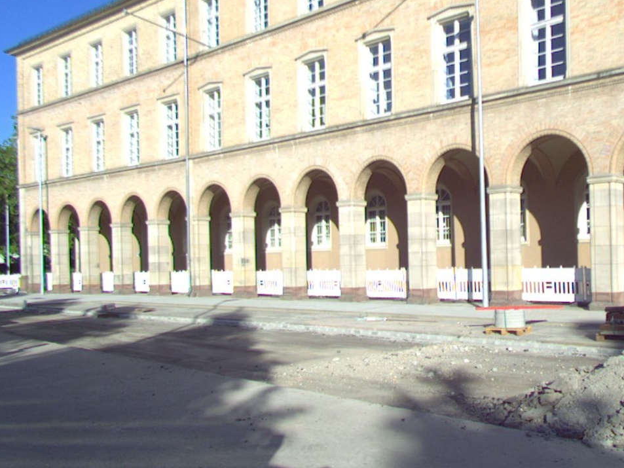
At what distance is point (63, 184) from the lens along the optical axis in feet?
121

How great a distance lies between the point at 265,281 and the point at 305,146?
6042mm

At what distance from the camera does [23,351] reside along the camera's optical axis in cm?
1279

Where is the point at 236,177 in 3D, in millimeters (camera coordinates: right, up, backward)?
(-2941, 2181, -27027)

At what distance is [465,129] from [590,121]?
3920mm

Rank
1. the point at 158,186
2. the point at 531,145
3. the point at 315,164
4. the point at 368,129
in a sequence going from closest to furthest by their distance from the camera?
the point at 531,145, the point at 368,129, the point at 315,164, the point at 158,186

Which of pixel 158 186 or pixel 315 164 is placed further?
pixel 158 186

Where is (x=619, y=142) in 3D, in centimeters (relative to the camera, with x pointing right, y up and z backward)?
(763, 224, -1542)

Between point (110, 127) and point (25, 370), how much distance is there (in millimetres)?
25208

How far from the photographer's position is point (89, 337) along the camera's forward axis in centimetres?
1700

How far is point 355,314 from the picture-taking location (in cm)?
1896

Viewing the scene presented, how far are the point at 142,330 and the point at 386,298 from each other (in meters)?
8.47

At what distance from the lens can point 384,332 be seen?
49.8 feet

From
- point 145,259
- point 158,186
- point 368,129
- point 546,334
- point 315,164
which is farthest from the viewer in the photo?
point 145,259

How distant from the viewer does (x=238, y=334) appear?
673 inches

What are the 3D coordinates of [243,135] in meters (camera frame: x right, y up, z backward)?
(-2.61, 3.79, -26.72)

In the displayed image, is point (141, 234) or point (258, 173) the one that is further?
point (141, 234)

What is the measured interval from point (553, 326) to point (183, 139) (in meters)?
20.0

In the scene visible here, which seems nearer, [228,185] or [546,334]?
[546,334]

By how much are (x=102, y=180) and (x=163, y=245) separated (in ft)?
18.2

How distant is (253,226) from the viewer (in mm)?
27214

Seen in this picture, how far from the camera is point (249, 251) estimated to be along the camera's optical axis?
2701cm

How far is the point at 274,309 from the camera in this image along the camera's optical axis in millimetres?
21758
